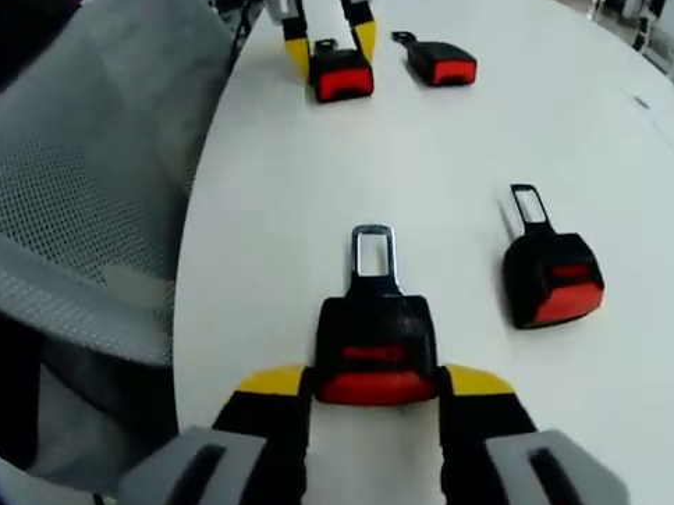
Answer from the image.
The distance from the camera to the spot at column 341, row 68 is 20.5cm.
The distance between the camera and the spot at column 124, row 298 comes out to 14.3cm.
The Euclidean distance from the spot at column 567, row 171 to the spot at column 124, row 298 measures 32.3cm.
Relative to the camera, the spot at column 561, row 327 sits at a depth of 12.3cm.
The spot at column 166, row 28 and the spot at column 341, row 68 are 23.5cm apart.
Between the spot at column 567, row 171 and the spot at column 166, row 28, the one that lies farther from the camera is the spot at column 166, row 28.
